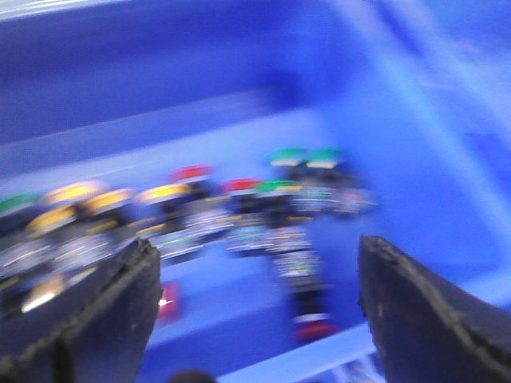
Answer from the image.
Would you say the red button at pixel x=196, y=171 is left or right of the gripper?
Left
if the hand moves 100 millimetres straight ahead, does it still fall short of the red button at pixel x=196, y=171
Yes
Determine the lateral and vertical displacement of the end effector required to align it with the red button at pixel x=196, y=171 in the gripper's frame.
58 millimetres to the left, then 67 millimetres down
